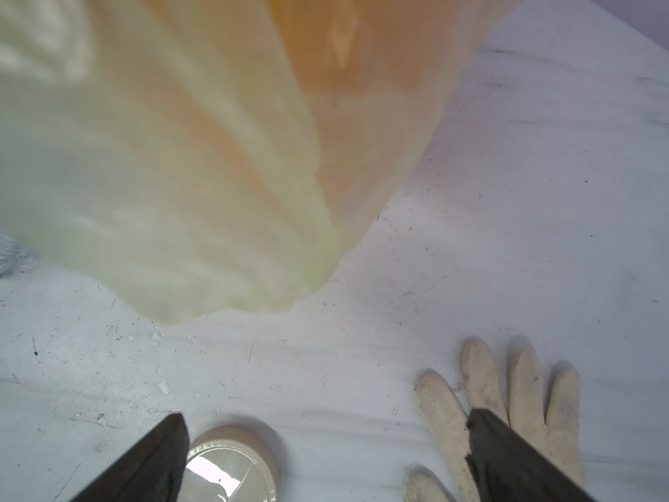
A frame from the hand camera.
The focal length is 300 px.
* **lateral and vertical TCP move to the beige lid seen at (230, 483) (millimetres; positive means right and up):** [-71, -144]
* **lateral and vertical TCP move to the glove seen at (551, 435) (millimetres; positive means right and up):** [177, -133]
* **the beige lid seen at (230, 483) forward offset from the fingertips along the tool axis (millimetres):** 63
